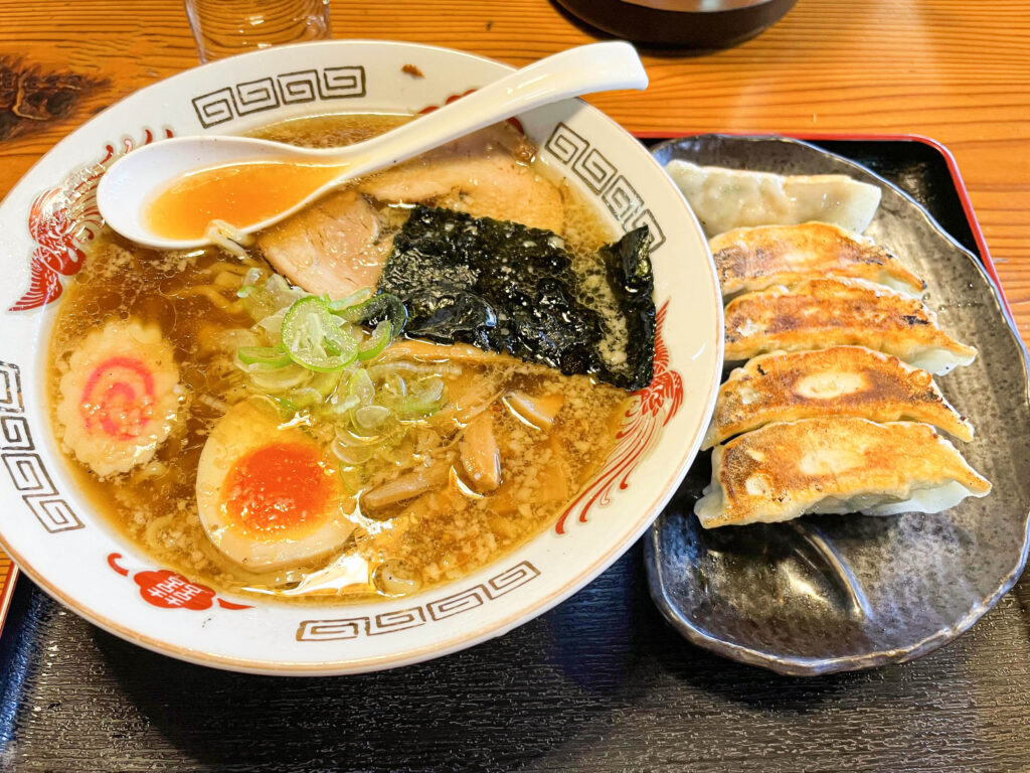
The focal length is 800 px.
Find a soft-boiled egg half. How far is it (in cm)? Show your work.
Position in the image: (269, 491)
Edges: (221, 418), (314, 558)
Span in the image = √((314 − 221)² + (558 − 418)²) = 168 px
Actual span ≈ 4.6 cm
Distance from the camera = focal length × actual span ÷ span in the image = 800 × 4.6 ÷ 168 = 21.9 cm
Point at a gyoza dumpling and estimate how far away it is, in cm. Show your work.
Position in the image: (834, 471)
Edges: (713, 479), (983, 477)
Span in the image = √((983 − 713)² + (479 − 477)²) = 270 px
Actual span ≈ 8.1 cm
Distance from the camera = focal length × actual span ÷ span in the image = 800 × 8.1 ÷ 270 = 24.0 cm
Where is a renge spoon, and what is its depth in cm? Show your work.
Position in the image: (336, 165)
Edges: (101, 214), (641, 66)
Span in the image = √((641 − 101)² + (214 − 66)²) = 560 px
Actual span ≈ 18.7 cm
Distance from the camera = focal length × actual span ÷ span in the image = 800 × 18.7 ÷ 560 = 26.7 cm
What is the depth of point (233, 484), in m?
0.222
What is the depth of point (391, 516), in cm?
22.3
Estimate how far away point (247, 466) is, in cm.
22.5
